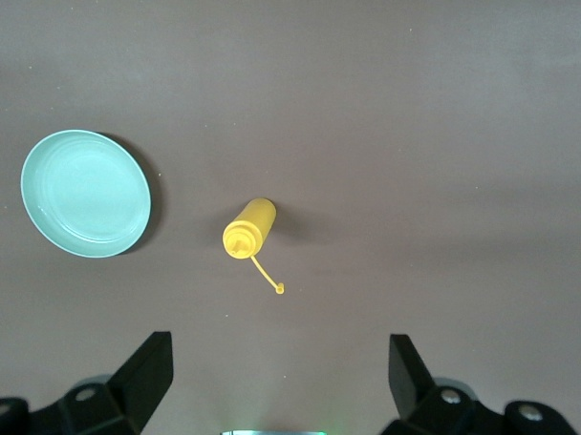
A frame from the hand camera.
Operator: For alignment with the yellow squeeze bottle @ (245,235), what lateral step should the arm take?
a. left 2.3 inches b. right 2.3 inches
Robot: a
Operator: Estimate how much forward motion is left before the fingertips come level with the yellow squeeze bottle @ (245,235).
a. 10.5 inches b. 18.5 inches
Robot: a
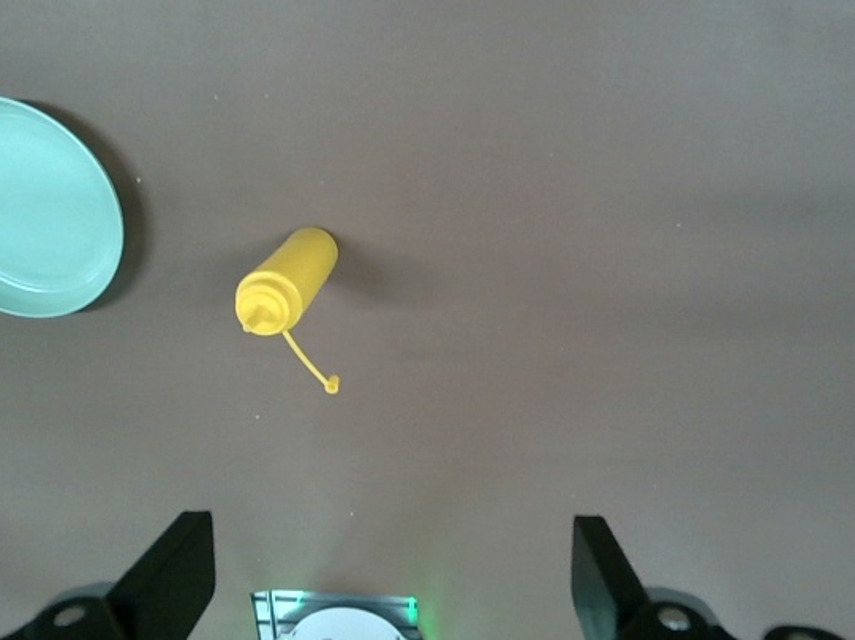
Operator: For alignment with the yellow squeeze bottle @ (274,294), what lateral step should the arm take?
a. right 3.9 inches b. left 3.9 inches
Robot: b
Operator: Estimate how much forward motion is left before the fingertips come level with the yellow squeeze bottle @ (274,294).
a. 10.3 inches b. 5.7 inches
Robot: a
